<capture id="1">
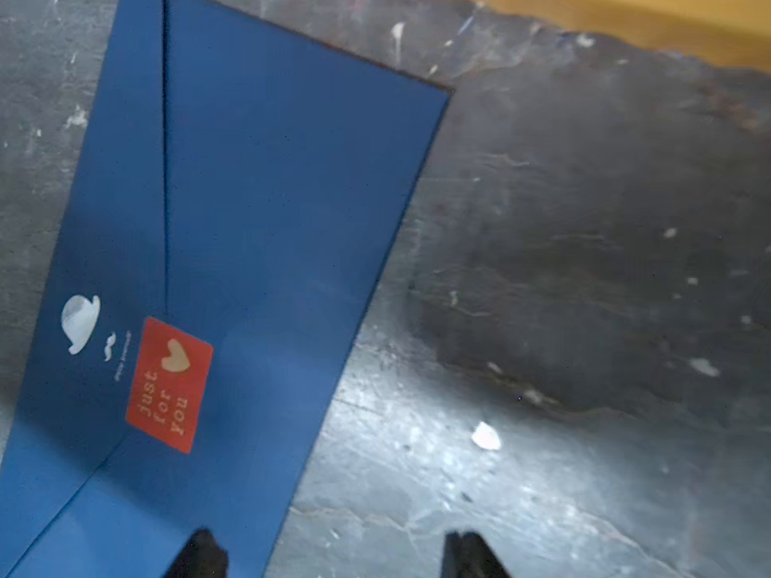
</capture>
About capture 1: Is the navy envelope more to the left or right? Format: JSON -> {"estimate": "left"}
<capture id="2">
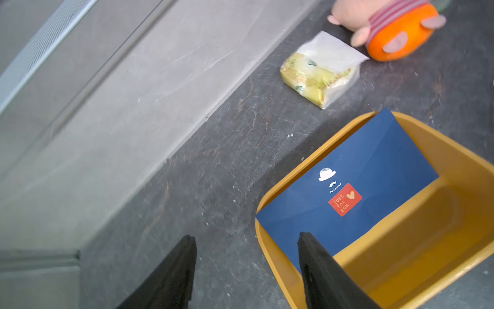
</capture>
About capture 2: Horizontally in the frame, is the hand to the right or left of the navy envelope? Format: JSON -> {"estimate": "left"}
